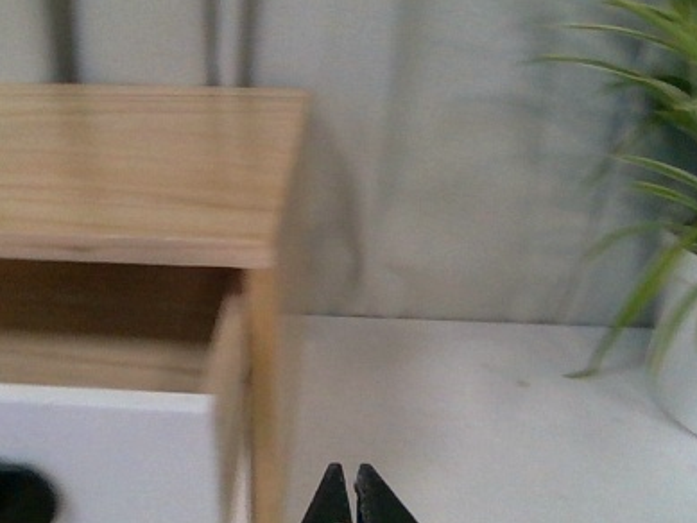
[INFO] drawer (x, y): (111,464)
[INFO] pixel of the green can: No green can in this image
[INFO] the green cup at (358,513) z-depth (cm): Green cup not found
